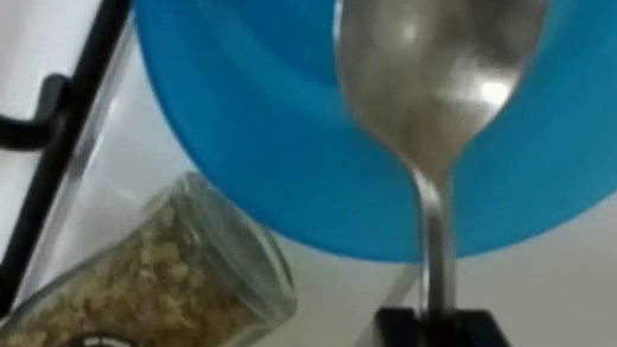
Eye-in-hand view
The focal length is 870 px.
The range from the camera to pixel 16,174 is 9.4 inches.
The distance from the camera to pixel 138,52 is 8.2 inches.
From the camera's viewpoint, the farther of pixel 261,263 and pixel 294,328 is pixel 294,328.
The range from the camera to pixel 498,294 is 10.7 inches.
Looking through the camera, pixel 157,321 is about 7.8 inches away.
